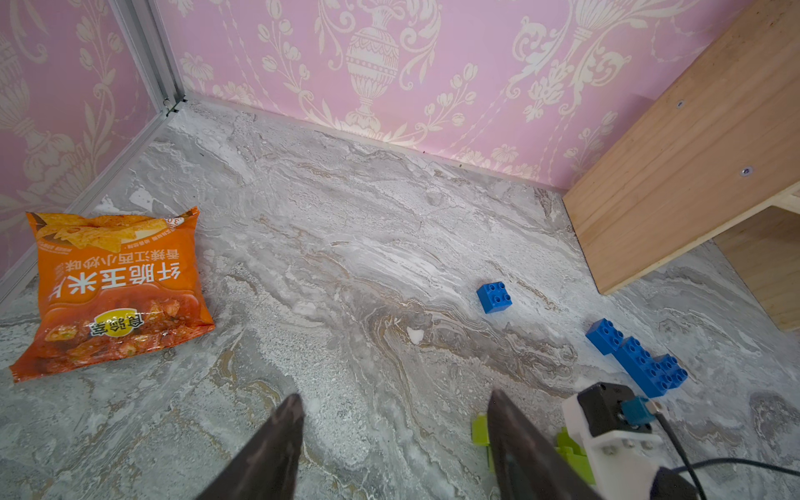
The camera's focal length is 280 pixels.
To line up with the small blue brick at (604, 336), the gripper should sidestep right.
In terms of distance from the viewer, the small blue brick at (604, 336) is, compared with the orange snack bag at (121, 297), farther.
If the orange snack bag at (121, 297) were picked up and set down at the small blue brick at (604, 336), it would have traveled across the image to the right.
